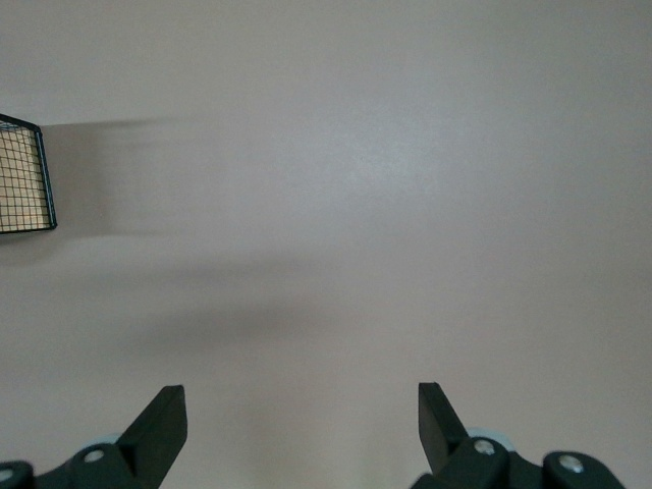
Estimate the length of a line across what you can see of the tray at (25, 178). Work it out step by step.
Real size ≈ 16.2 cm
Opposite edges: (28, 122), (28, 231)
Size in the image = 231 - 122 = 109 px
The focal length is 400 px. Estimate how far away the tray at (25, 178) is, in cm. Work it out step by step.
Depth = focal length × real size / size in the image = 400 × 16.2 / 109 = 59.4 cm
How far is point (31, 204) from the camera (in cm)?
59.1
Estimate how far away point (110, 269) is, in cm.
62.3
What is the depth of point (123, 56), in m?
0.584
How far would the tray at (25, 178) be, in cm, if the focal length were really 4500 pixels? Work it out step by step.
Depth = focal length × real size / size in the image = 4500 × 16.2 / 109 = 668.8 cm
